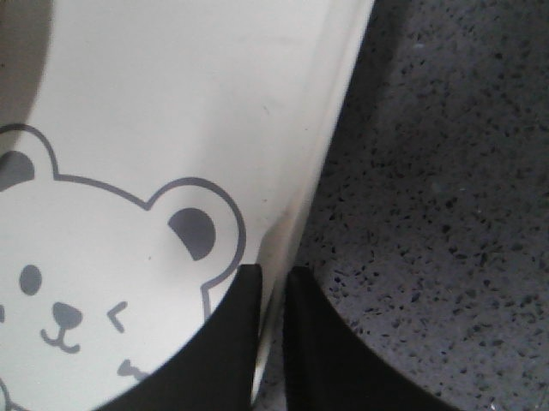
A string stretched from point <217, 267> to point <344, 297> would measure 0.043 metres.
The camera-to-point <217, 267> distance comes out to 0.133 metres.
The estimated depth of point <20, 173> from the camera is 0.139 metres.
